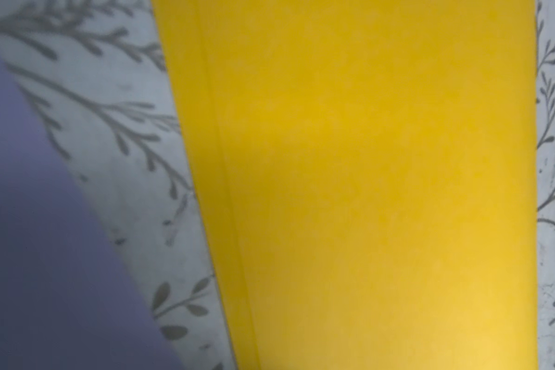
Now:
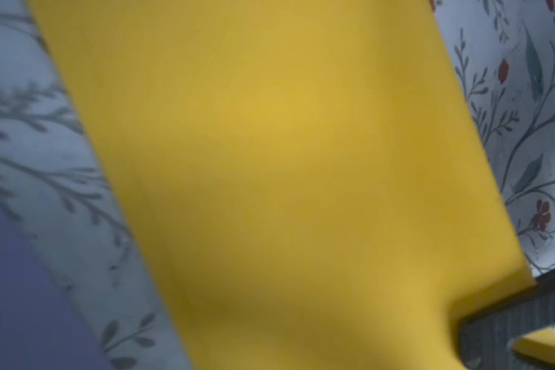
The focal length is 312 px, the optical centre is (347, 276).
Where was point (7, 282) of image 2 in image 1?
[53, 229]
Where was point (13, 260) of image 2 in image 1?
[60, 204]
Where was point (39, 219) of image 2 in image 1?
[89, 158]
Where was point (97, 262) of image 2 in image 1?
[150, 215]
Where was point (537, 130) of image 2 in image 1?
out of view
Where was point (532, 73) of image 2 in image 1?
out of view
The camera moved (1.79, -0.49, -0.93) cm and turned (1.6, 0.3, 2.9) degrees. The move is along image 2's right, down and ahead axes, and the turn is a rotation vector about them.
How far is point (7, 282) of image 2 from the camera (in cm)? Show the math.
In image 1: (53, 229)
Lens distortion: small
Without the rotation = (53, 229) rotated by (-1.6, -0.3, -2.9) degrees = (49, 253)
Shift in x = 49 - 7 = 42 px
Pixels from centre = 49 - 347 = -298 px
Depth = (focal length * move right - pixels from centre * move ahead) / shift = (312 * 1.79 - (-298) * (-0.93)) / 42 = (558.48 - 277.14) / 42 = 281.34 / 42 = 6.7 cm
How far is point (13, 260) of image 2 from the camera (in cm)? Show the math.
In image 1: (60, 204)
Lens distortion: small
Without the rotation = (60, 204) rotated by (-1.6, -0.3, -2.9) degrees = (55, 227)
Shift in x = 55 - 13 = 42 px
Pixels from centre = 55 - 347 = -292 px
Depth = (focal length * move right - pixels from centre * move ahead) / shift = (312 * 1.79 - (-292) * (-0.93)) / 42 = (558.48 - 271.56) / 42 = 286.92 / 42 = 6.8 cm
